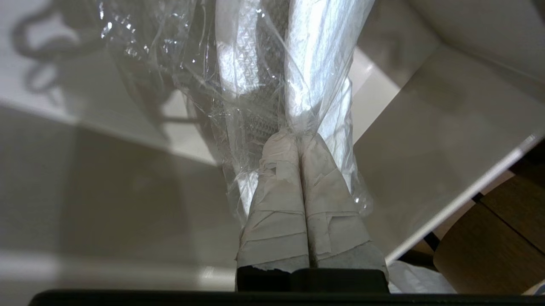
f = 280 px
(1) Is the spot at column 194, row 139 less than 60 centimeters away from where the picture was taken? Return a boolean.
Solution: true
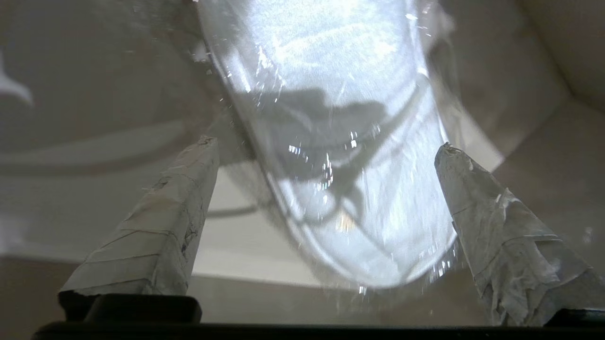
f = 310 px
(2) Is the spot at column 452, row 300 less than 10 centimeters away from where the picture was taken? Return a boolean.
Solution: false
